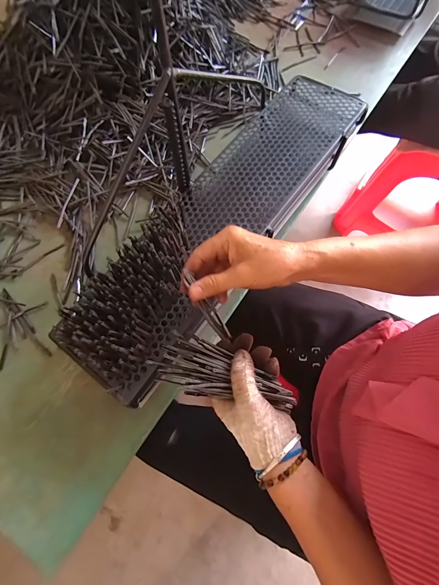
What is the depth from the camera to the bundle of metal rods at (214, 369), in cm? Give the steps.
Edge pixels: (163, 346), (289, 413)
True size across the line of sight ≈ 16.6 cm
Size in pixels = √((289 - 163)² + (413 - 346)²) = 143 px
Focal length ≈ 280 px
Distance from the camera = focal length · true size / size in pixels = 280 · 16.6 / 143 = 32.5 cm
